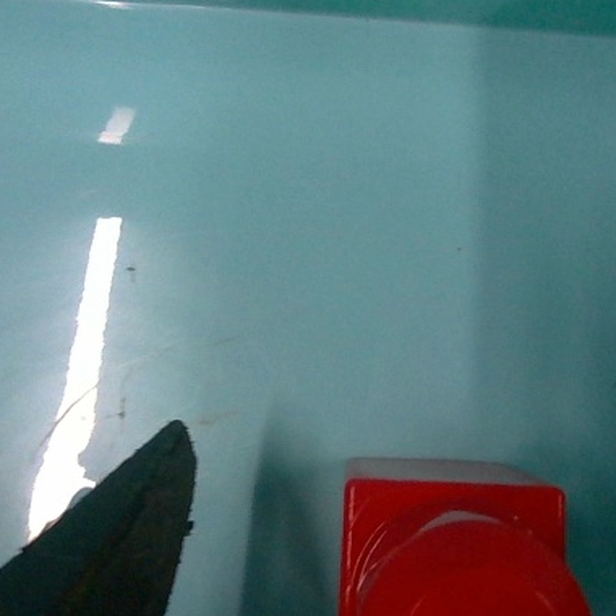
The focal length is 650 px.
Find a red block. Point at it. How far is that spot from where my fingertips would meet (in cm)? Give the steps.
Where the fingertips would meet: pixel (409, 448), depth ≈ 10.1 cm
Red block: pixel (457, 582), depth ≈ 7.2 cm
Ahead = object depth − fingertip depth = 7.2 − 10.1 = -2.9 cm
Right of the fingertips ≈ 0.3 cm
Down from the fingertips ≈ 0.8 cm
Total distance = √(ahead² + right² + down²) = √((-2.9)² + 0.3² + 0.8²) = 3.0 cm
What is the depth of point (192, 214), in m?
0.132
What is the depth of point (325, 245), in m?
0.131
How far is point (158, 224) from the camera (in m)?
0.131
